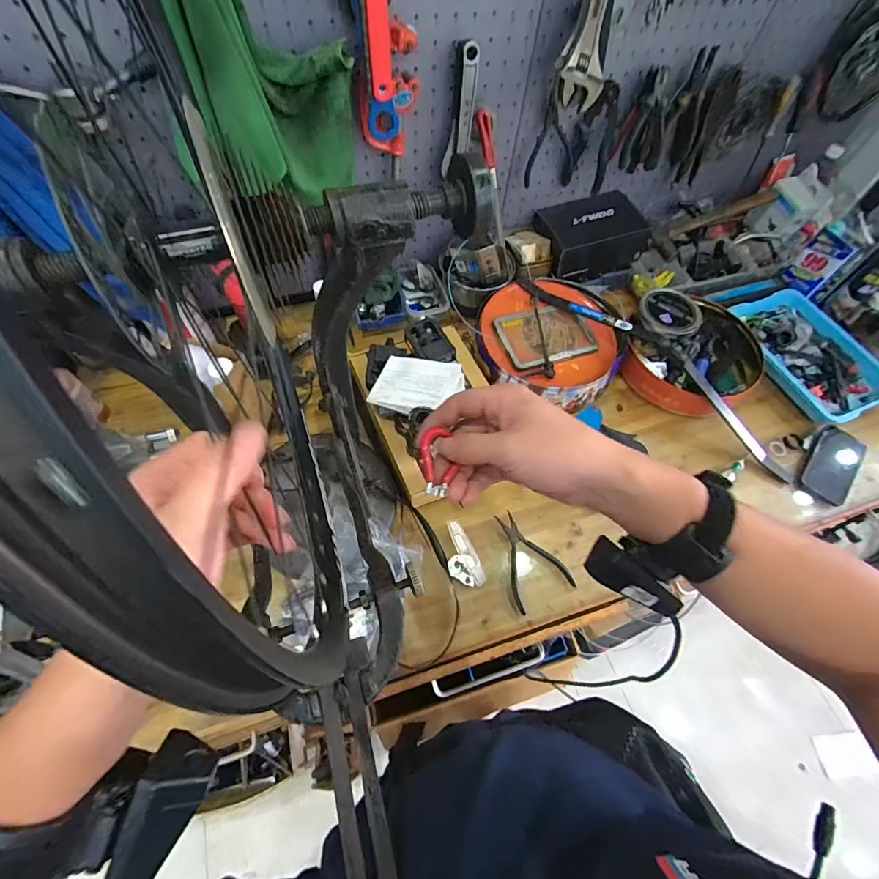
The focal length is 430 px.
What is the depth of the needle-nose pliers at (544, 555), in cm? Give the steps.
Opposite edges: (496, 516), (576, 587)
Real span across the view: about 17.2 cm
Span in the image = sqrt((576 - 496)^2 + (587 - 516)^2) = 107 px
Depth = focal length * real span / span in the image = 430 * 17.2 / 107 = 69.1 cm
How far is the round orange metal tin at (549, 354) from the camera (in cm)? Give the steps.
Opposite edges: (480, 309), (618, 369)
Real span across the view: about 29.7 cm
Span in the image = sqrt((618 - 480)^2 + (369 - 309)^2) = 150 px
Depth = focal length * real span / span in the image = 430 * 29.7 / 150 = 85.1 cm
